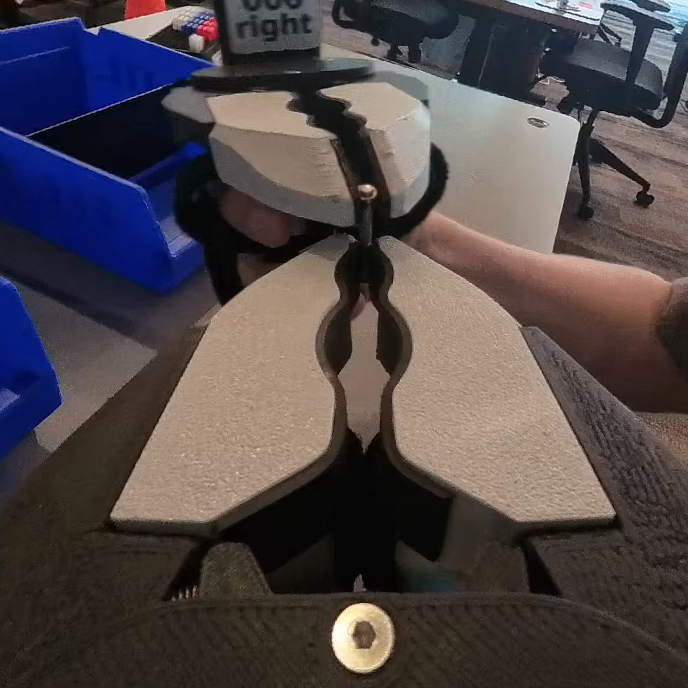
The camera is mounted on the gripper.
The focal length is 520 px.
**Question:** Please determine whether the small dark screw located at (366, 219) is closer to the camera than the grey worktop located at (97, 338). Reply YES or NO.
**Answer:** YES.

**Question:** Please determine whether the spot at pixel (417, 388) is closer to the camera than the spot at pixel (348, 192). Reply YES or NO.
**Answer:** YES.

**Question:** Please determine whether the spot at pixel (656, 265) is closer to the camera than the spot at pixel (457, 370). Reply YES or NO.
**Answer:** NO.

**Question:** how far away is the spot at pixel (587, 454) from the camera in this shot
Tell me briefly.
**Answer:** The spot at pixel (587, 454) sits 0.072 metres from the camera.

